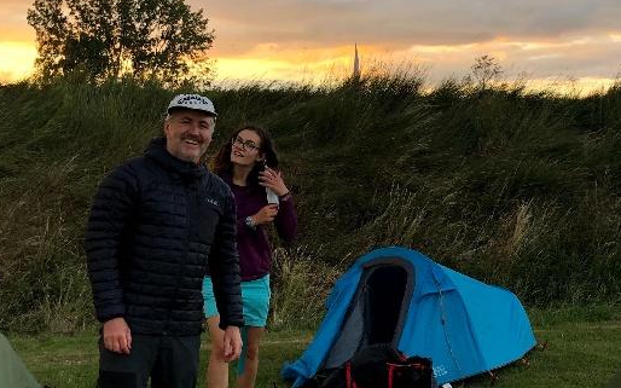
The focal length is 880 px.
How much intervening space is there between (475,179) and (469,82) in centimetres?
274

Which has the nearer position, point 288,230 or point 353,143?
point 288,230

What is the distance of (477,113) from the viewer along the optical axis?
16.7 meters

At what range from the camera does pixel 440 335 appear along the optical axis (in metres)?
7.86

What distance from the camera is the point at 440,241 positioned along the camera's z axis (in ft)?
46.1

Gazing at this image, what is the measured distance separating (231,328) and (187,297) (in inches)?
17.4

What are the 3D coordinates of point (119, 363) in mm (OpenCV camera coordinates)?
(-829, 741, 3932)

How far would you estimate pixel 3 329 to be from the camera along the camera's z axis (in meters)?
11.6

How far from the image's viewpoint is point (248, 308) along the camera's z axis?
603 centimetres

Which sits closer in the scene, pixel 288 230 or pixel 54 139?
pixel 288 230

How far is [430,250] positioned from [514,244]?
133cm

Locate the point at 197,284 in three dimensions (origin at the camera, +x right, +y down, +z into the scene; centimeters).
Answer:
(-52, 42, 414)

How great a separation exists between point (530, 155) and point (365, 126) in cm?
310

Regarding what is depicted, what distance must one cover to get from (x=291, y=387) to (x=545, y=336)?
3.65 metres

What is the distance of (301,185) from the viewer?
15339 millimetres

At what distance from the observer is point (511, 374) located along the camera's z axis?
805cm

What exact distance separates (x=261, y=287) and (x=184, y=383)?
74.8 inches

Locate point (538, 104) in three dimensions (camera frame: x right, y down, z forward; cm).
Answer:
(452, -178, 1721)

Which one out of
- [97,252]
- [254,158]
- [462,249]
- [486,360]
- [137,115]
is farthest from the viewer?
[137,115]

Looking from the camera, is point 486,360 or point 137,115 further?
point 137,115

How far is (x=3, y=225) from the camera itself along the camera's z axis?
526 inches

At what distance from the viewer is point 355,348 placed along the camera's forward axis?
7.84 m

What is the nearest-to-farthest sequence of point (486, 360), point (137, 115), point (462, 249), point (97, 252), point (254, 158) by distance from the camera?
point (97, 252) < point (254, 158) < point (486, 360) < point (462, 249) < point (137, 115)
